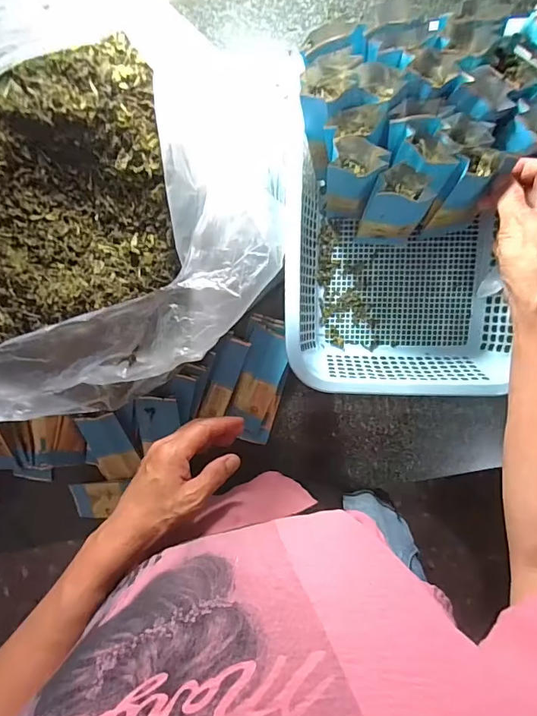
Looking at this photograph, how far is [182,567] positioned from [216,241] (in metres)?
0.26

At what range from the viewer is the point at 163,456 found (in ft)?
1.23

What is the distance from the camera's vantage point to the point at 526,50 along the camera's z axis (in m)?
0.39

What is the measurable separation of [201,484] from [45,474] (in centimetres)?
32.0

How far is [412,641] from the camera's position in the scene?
0.744 feet

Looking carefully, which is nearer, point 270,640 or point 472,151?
point 270,640

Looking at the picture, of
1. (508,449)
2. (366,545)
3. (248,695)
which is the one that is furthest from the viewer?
(508,449)

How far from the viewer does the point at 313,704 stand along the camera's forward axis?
7.37 inches

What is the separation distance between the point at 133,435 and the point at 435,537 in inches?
44.45

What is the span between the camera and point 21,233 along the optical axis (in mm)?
421

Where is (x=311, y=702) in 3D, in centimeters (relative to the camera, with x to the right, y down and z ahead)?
(2.0, 15.5, 18.8)

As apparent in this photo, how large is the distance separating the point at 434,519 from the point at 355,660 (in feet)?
4.10

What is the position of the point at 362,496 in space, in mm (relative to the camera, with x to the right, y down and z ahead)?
(116, 171, 532)

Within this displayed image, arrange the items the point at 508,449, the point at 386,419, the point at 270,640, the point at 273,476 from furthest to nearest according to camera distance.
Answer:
1. the point at 386,419
2. the point at 273,476
3. the point at 508,449
4. the point at 270,640

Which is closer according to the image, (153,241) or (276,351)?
(153,241)

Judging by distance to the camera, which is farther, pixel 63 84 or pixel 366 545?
pixel 63 84

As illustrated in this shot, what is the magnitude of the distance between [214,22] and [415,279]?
366 millimetres

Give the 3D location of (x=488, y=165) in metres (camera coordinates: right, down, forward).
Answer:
(0.194, -0.169, 0.403)

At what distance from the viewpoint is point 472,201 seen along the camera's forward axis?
0.43 metres

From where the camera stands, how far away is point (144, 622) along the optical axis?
25.7 centimetres

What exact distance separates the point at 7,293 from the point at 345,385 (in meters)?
0.34

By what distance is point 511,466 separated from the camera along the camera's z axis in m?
0.36

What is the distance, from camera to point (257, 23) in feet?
1.68
